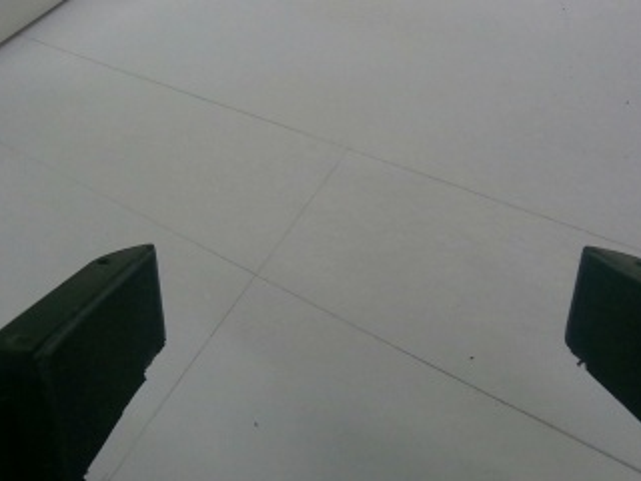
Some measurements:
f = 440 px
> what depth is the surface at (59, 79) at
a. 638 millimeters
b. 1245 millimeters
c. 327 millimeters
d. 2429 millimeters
c
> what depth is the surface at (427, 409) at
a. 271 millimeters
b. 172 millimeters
b
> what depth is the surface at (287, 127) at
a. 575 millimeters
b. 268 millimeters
b
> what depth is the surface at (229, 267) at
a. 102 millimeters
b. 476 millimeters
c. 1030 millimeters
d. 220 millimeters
d
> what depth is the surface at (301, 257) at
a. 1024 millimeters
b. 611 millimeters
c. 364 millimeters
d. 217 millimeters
d
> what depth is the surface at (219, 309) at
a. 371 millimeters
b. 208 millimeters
b
